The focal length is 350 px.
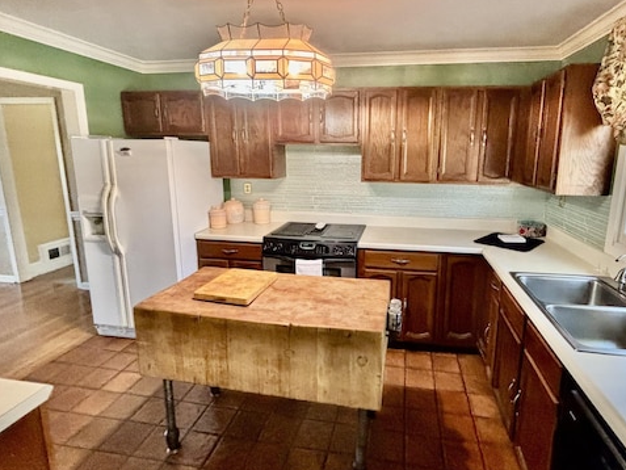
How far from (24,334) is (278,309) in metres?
2.97

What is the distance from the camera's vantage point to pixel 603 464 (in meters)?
1.05

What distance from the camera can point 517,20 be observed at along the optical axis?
2.07 m

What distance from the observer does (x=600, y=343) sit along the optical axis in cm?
162

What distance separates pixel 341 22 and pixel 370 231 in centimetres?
170

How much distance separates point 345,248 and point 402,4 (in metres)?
1.75

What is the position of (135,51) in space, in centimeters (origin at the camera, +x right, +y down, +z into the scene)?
(-157, -167, 326)

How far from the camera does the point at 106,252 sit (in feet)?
10.7

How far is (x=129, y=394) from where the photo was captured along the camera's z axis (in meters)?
2.62

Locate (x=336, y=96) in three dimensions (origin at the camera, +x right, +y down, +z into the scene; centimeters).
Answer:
(22, -121, 296)

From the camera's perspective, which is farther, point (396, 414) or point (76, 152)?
point (76, 152)

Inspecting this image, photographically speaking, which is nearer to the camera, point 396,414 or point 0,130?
point 396,414

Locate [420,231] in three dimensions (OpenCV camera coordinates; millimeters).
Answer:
(1008, -39, 3126)

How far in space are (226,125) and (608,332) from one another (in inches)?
125

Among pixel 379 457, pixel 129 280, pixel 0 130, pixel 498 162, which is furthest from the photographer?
pixel 0 130

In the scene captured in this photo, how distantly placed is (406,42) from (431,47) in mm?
263

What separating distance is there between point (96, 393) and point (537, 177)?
3.36 meters

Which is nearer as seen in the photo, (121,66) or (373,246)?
(373,246)

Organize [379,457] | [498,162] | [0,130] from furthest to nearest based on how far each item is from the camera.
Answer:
[0,130] > [498,162] > [379,457]

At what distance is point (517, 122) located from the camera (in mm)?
2610

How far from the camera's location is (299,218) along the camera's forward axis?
11.7 feet

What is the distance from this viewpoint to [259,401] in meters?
2.49

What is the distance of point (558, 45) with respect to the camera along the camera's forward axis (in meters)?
2.49
